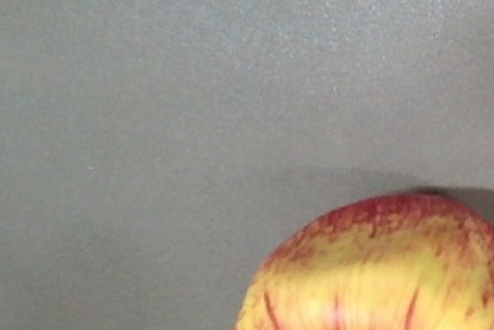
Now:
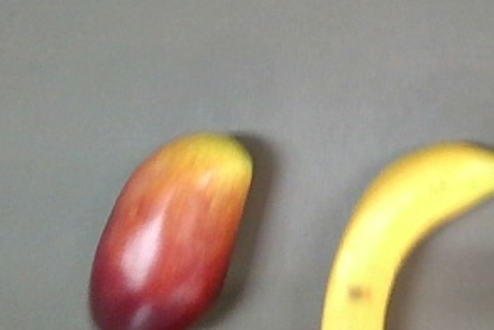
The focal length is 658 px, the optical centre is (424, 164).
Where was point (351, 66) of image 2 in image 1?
out of view
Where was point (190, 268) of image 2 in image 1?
out of view
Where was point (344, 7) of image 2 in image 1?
out of view
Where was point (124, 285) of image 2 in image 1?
out of view
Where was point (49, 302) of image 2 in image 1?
out of view
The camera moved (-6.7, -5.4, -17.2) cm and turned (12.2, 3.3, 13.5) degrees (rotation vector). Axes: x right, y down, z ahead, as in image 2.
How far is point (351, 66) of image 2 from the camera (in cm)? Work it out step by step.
In image 1: out of view, so can't triangulate
Estimated depth ≈ 35.7 cm
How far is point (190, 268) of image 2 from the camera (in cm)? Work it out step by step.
In image 1: out of view, so can't triangulate
Estimated depth ≈ 32.3 cm
